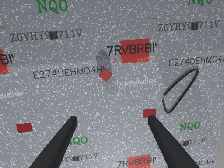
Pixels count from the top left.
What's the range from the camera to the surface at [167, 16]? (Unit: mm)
262 mm
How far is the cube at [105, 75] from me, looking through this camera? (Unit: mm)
257 mm
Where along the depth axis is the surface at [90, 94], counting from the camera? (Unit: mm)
287 mm
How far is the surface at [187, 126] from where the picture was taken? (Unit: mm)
333 mm
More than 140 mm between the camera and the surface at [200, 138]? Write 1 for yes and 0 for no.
1
